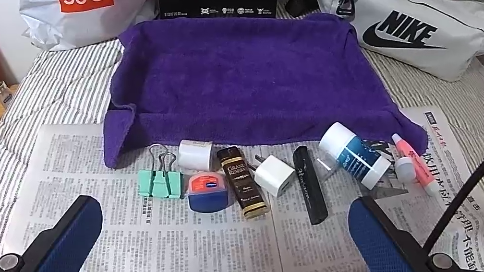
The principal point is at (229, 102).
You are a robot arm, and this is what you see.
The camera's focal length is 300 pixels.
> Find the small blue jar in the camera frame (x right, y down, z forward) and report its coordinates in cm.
-1.4, 7.1, 25.7
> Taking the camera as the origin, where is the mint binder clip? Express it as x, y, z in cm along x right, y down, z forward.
-6.3, 6.6, 27.2
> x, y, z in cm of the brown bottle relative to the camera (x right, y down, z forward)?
1.9, 6.6, 27.6
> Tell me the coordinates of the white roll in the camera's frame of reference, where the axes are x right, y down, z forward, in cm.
-2.9, 3.9, 28.0
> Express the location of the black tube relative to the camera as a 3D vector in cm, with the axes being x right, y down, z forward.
8.0, 6.9, 26.4
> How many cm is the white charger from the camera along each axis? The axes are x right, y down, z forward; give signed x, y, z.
4.5, 5.7, 26.5
